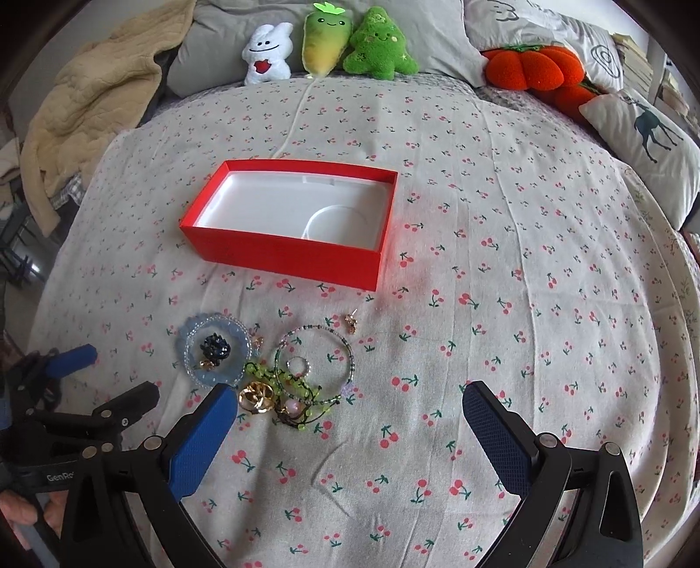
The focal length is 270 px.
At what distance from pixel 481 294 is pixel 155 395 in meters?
0.260

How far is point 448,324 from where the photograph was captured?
202mm

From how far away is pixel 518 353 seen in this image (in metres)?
0.188

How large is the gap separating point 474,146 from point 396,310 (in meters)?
0.288

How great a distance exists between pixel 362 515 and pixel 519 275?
9.54 inches

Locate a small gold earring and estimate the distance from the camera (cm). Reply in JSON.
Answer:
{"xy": [351, 322], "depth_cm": 20.8}

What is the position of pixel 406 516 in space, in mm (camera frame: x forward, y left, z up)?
(133, -35, -136)

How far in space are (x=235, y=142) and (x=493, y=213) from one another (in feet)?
1.228

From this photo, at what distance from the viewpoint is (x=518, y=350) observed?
0.188 m

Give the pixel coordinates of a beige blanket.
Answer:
(91, 96)

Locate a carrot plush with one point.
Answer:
[326, 39]

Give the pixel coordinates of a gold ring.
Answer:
(257,400)

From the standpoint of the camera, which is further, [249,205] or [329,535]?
[249,205]

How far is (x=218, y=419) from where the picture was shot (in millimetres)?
86

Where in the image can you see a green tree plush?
(379,45)

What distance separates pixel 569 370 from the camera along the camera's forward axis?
177mm

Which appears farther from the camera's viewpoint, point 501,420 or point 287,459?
point 287,459

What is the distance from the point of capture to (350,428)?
17.3cm

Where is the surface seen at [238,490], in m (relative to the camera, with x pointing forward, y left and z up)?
(0.146, 0.080, -0.130)

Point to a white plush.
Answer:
(268,54)

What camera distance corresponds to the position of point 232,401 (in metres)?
0.100

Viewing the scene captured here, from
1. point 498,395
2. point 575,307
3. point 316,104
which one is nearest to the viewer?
point 498,395

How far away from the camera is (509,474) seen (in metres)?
0.063
